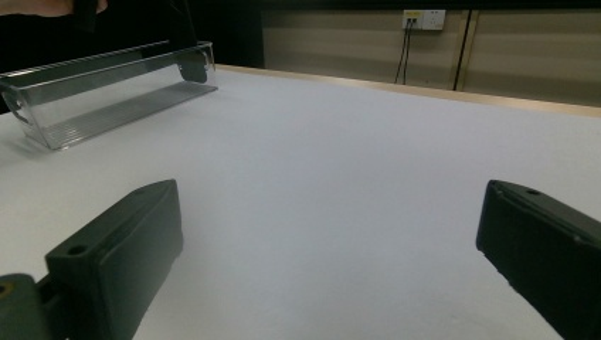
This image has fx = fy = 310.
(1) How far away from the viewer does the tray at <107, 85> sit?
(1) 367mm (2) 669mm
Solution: 1
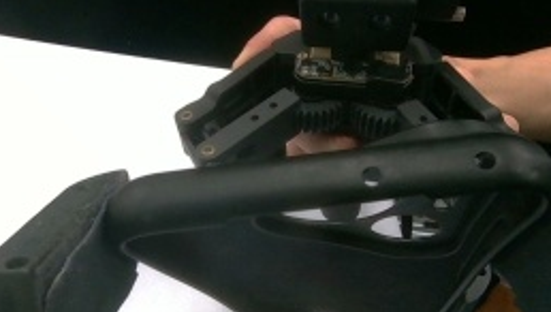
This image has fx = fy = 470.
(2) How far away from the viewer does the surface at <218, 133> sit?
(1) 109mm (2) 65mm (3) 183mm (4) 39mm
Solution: 3
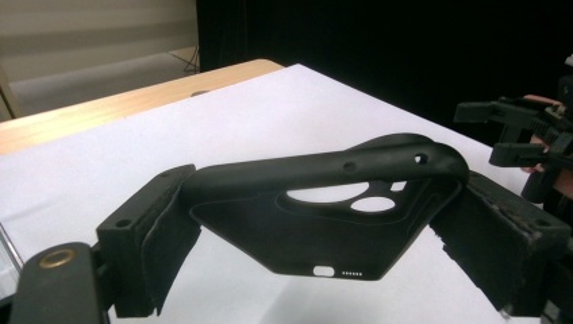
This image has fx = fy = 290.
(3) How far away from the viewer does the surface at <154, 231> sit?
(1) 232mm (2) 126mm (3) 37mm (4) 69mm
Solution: 4
